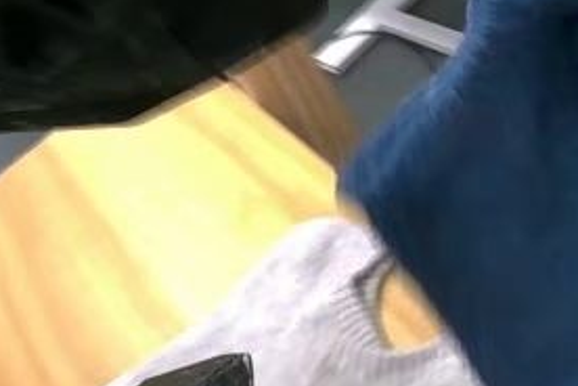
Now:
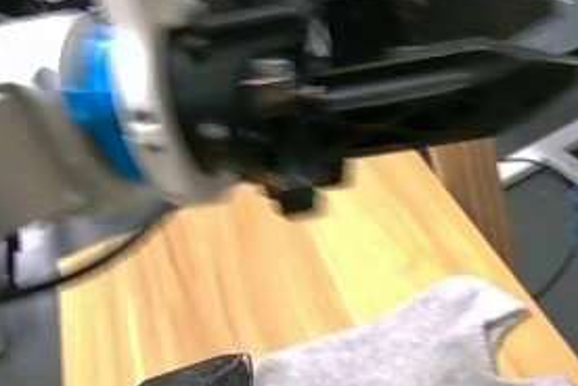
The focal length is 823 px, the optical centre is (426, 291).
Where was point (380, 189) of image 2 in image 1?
[180, 128]
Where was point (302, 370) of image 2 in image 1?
out of view
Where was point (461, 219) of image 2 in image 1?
[290, 143]
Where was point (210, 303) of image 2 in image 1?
[1, 342]
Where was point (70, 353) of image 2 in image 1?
out of view
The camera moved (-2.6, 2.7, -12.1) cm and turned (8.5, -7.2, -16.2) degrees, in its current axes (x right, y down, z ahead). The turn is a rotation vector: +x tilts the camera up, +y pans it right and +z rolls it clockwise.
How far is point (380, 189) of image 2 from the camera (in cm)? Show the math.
In image 1: (180, 128)
Lens distortion: small
With the camera's turn undone = (180, 128) rotated by (-8.5, 7.2, 16.2) degrees = (328, 209)
Disparity in x = 328 - 380 = -52 px
Pixels from centre = 328 - 426 = -98 px
Depth = (focal length * move right - pixels from centre * move ahead) / disparity = (823 * (-2.6) - (-98) * (-12.1)) / (-52) = (-2139.8 - 1185.8) / (-52) = -3325.6 / (-52) = 64.0 cm
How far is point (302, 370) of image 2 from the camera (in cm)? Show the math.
In image 1: out of view, so can't triangulate
Estimated depth ≈ 48.8 cm
